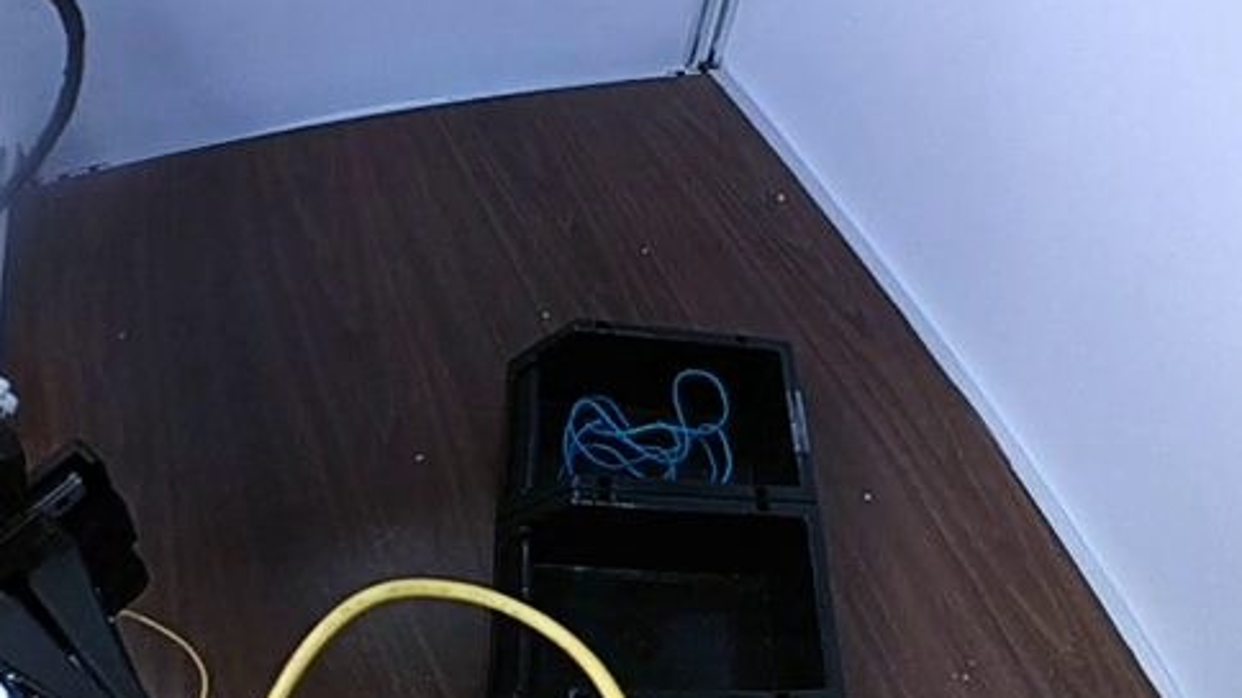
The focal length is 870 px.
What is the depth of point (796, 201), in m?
0.783
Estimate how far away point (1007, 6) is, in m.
0.570
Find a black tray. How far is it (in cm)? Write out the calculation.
Location: (591, 360)
Edge pixels: (508, 420), (802, 407)
Span in the image = sqrt((802 - 508)^2 + (420 - 407)^2) = 294 px
Actual span: about 18.2 cm
Distance from the camera = focal length * actual span / span in the image = 870 * 18.2 / 294 = 53.9 cm
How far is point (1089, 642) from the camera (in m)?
0.539
